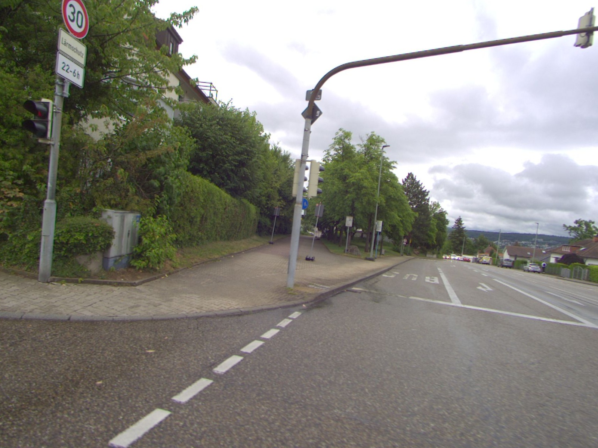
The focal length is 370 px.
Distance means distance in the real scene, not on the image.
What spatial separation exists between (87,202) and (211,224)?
7391mm

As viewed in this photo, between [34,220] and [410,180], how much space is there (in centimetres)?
7086

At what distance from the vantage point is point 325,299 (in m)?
8.83

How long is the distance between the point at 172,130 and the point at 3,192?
485 centimetres

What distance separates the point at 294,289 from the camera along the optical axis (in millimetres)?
9014

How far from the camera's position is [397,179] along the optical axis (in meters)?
30.1

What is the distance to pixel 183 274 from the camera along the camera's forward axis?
8.80 m

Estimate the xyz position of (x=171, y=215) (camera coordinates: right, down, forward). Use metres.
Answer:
(-3.33, -0.21, 9.55)

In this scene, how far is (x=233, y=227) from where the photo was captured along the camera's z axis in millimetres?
18663

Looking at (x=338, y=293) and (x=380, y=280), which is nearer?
(x=338, y=293)

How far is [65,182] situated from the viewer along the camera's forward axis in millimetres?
7338

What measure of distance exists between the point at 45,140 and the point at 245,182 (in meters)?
14.4

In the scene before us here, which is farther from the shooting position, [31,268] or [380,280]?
[380,280]

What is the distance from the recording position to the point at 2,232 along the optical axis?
6.32 metres

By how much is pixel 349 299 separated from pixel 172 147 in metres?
5.71

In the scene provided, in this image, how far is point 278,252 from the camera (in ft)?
73.0

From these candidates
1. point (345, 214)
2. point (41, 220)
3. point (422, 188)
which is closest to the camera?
point (41, 220)

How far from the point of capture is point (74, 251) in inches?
244

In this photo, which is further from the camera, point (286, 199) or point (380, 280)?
point (286, 199)

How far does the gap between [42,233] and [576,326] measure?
11996 mm

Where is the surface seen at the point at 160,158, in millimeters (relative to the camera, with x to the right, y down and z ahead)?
(-3257, -1471, 8616)

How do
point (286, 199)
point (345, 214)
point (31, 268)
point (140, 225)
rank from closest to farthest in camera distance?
point (31, 268), point (140, 225), point (345, 214), point (286, 199)

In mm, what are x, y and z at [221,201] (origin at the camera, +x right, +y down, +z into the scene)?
(-3223, -891, 15252)
